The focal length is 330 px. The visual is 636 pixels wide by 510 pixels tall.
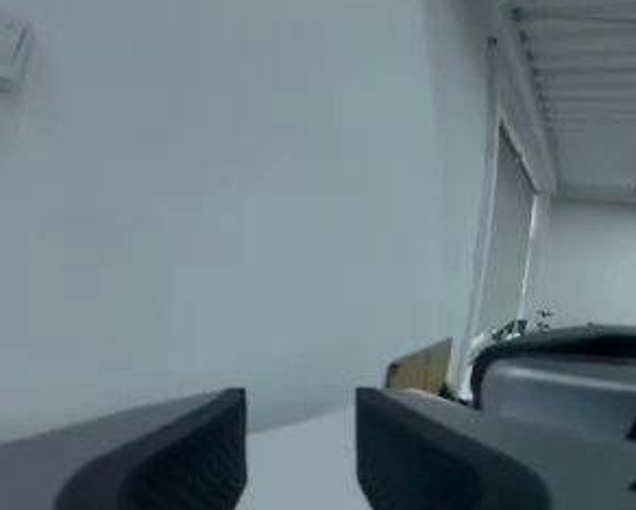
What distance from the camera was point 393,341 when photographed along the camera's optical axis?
1058 mm

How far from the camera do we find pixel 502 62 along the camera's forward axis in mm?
1849

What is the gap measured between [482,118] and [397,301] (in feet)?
4.021

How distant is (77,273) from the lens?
14.90 inches

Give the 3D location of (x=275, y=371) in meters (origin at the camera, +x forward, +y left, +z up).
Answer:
(0.672, 0.088, -0.247)

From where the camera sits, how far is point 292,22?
1.884ft

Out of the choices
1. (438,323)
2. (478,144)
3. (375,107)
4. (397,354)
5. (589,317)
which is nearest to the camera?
(375,107)

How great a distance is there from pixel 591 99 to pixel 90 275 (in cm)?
355.2

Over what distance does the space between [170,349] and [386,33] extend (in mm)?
968

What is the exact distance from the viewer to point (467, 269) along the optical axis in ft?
5.232

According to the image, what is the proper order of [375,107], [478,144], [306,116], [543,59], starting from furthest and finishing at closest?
[543,59], [478,144], [375,107], [306,116]

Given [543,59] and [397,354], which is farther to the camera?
[543,59]

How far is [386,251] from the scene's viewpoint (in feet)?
3.122

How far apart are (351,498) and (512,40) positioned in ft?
7.862

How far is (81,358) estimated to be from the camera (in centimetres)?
39.1

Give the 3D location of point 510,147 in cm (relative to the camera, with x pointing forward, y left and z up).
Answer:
(305.3, -202.9, 109.7)

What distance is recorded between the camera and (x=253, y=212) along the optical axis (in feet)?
1.912

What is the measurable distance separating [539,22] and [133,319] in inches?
103.23

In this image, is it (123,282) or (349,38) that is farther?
(349,38)

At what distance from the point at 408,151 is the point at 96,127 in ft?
2.834

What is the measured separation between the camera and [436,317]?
133.5cm

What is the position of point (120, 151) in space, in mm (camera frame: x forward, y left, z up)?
(397, 274, 141)

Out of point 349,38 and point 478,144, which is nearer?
point 349,38
